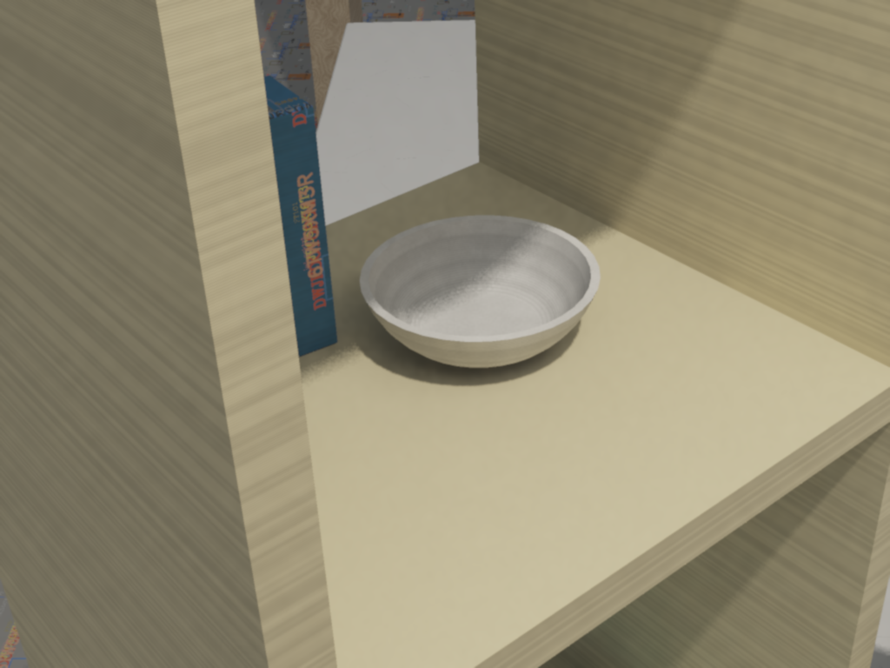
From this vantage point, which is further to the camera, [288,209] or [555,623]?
[288,209]

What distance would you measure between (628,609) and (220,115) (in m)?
0.44

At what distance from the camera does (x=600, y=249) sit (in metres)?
0.49

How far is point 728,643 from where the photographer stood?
1.795ft

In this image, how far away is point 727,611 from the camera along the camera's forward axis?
539 millimetres

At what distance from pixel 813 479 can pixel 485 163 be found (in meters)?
0.19

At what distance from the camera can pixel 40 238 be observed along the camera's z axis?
0.28 meters

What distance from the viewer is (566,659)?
0.66 meters

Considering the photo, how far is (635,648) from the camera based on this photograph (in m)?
0.61

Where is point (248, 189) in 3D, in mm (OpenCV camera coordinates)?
(-33, -24, 215)

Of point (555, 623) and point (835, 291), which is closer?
point (555, 623)

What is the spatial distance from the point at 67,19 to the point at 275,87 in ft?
0.62

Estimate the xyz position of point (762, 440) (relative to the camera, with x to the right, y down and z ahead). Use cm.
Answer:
(9.6, 3.2, 39.2)

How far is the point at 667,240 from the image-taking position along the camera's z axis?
48.0cm

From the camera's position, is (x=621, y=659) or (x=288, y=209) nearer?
(x=288, y=209)

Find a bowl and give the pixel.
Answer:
(480, 288)

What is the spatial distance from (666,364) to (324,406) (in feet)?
0.37

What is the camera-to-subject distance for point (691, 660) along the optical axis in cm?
57.4
